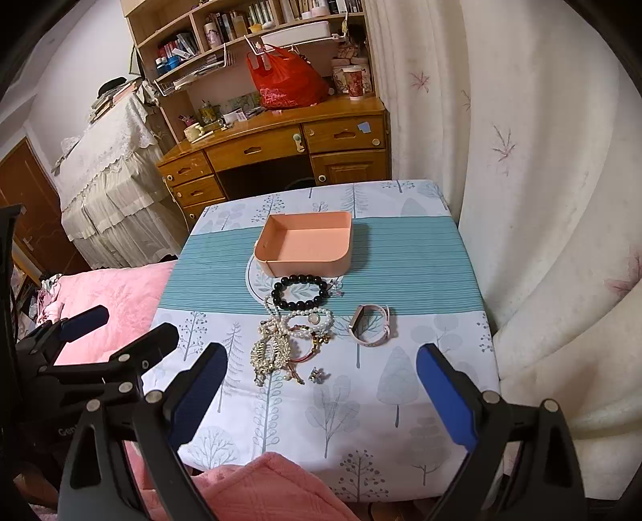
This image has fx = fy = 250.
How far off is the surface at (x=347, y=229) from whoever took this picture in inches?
19.6 in
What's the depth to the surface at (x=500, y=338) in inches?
11.2 in
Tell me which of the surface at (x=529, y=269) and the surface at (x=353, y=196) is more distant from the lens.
The surface at (x=353, y=196)
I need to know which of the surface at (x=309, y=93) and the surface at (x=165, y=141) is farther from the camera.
The surface at (x=165, y=141)
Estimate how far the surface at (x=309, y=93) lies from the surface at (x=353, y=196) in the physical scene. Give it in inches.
29.4 in
